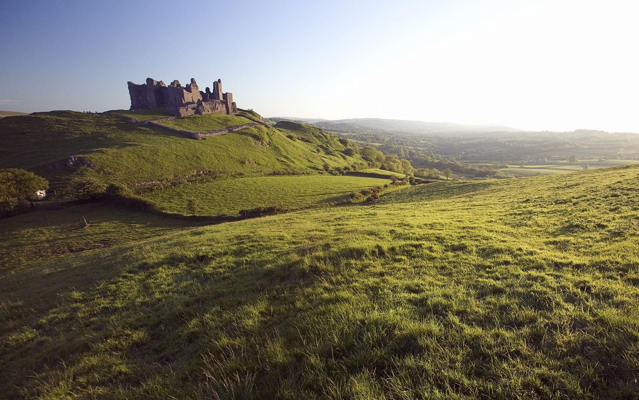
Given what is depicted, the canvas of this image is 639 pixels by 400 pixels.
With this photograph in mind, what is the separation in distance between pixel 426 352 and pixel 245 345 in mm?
3565

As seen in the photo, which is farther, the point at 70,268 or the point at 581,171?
the point at 581,171

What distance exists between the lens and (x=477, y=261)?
8.44 metres

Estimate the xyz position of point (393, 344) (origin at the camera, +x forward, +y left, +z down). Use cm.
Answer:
(449, -141, 273)

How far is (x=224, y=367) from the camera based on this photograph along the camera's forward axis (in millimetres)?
4383

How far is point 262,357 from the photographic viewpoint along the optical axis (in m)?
4.48

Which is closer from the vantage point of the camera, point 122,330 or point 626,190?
point 122,330

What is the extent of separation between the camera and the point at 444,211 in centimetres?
2012

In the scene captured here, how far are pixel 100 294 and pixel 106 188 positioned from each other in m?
38.1

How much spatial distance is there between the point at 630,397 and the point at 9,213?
176 ft

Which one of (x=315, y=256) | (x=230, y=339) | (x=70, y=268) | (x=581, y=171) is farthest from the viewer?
(x=581, y=171)

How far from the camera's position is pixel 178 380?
14.4 feet

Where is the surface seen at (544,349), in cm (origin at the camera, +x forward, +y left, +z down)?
(415, -395, 261)

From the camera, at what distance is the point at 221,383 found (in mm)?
4051

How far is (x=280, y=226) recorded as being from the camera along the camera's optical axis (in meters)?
18.7

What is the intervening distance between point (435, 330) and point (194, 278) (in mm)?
9366

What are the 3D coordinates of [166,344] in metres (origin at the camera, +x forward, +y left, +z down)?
(6.08, 3.93, 3.70)

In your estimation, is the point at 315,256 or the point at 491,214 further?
the point at 491,214

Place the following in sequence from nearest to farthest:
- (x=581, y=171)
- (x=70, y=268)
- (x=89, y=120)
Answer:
(x=70, y=268)
(x=581, y=171)
(x=89, y=120)

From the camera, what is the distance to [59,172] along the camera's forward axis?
1644 inches

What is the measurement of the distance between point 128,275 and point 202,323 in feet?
24.7

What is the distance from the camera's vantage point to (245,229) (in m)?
18.8

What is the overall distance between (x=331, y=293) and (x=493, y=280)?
15.8 feet
